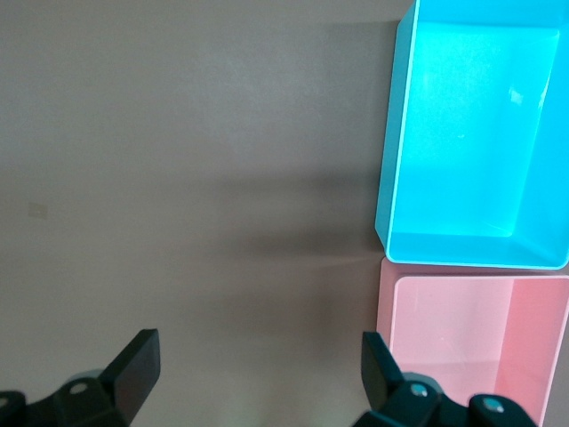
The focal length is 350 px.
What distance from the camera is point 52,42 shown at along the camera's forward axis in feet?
1.543

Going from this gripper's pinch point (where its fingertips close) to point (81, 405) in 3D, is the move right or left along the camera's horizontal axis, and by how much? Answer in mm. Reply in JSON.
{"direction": "left", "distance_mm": 49}

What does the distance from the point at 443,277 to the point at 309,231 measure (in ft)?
0.652

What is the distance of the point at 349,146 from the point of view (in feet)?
1.658

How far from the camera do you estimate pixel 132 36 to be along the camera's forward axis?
46.9 cm

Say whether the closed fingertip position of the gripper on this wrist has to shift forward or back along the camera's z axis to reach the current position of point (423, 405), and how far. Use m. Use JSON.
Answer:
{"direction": "back", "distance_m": 0.066}

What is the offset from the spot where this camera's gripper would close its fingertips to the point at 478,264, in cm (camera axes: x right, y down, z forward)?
(25.9, 0.5, 27.9)

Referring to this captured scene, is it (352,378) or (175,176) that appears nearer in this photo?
(175,176)

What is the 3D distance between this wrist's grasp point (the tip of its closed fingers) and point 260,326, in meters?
0.434

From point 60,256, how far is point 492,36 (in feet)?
2.367

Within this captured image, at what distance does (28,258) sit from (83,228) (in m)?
0.108

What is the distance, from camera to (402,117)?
0.400 metres

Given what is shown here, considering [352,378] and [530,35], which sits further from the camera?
[352,378]

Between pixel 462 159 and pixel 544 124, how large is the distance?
11.7cm

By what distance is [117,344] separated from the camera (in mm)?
586

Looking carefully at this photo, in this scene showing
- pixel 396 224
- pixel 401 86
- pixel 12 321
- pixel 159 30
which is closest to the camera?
pixel 401 86

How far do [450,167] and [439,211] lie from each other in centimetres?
6.8

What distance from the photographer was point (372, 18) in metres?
0.464

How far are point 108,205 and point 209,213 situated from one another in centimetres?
15.7

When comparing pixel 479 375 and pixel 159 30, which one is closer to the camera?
pixel 159 30

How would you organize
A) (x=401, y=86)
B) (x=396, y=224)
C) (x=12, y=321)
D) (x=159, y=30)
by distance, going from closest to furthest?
(x=401, y=86) < (x=159, y=30) < (x=396, y=224) < (x=12, y=321)

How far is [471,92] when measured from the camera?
0.486 m

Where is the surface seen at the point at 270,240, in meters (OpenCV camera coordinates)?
(-0.025, 0.040, 0.540)

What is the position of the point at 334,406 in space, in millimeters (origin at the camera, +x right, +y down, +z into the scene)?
(87, 348, 619)

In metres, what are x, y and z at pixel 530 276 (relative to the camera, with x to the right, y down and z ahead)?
(0.322, 0.081, 0.451)

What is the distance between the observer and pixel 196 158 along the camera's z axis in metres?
0.510

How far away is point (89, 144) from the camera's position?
50.4 centimetres
